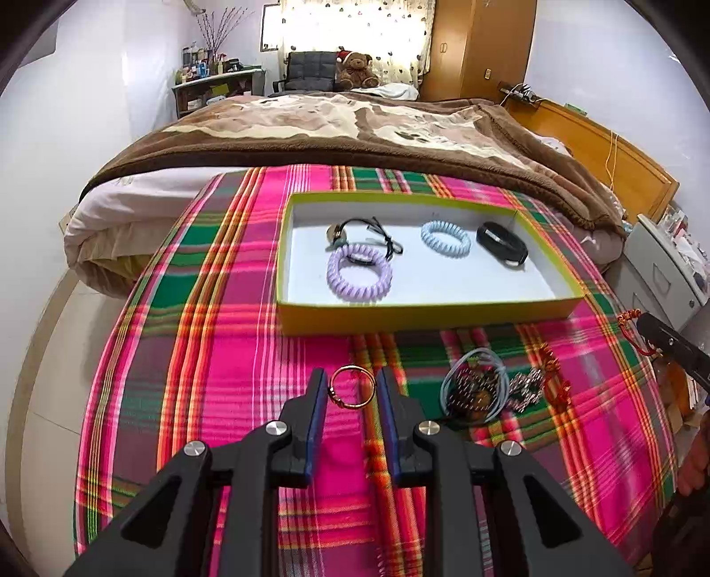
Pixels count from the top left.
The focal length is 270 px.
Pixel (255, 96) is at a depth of one hundred thirty-two centimetres.
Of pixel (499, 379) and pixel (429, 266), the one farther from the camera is pixel (429, 266).
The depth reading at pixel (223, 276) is twenty-one centimetres.
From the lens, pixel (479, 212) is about twenty-nine centimetres away.
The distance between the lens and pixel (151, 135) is fifty-three centimetres.
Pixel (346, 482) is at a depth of twelve centimetres.
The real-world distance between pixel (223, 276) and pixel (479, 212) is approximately twenty-eight centimetres.
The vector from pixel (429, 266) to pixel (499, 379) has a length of twelve centimetres.
